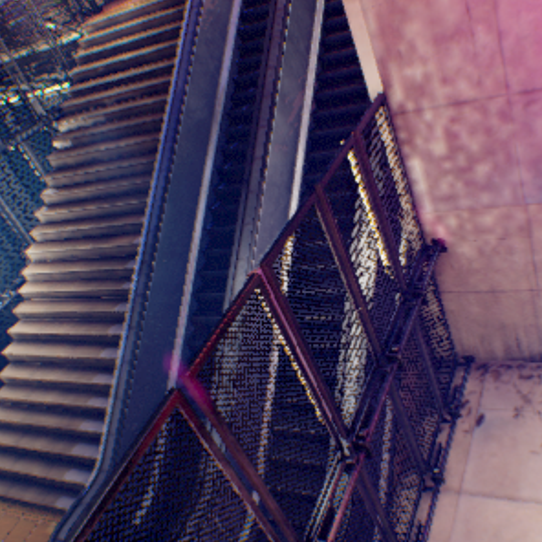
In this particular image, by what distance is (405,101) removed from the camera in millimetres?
7390

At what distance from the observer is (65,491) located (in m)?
10.6

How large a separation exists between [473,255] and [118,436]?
19.7ft

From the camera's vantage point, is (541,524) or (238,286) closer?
(541,524)

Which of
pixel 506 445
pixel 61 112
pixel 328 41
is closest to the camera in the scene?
pixel 506 445

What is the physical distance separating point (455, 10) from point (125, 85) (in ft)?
28.0

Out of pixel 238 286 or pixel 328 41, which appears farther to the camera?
pixel 328 41

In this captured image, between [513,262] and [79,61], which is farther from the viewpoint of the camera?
[79,61]

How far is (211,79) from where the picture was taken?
1135 centimetres

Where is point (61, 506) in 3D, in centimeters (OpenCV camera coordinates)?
(-356, 408, 1037)

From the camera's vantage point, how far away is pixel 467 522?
7.43 m

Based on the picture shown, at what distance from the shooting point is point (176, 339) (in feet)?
33.6

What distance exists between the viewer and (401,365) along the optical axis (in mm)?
6872

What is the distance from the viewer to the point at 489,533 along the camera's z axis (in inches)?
283

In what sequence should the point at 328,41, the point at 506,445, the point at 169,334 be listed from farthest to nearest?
the point at 328,41 → the point at 169,334 → the point at 506,445

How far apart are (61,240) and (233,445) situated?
30.8ft

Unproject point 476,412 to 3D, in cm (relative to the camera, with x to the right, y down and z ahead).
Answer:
(323, 222, 878)

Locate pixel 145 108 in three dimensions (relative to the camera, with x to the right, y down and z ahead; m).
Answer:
(-2.49, -3.28, 12.41)

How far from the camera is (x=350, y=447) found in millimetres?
6197

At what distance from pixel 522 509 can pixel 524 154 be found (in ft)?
15.1

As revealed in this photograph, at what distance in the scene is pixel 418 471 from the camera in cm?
791

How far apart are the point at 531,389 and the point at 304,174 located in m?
5.14

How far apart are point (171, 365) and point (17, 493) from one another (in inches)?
157
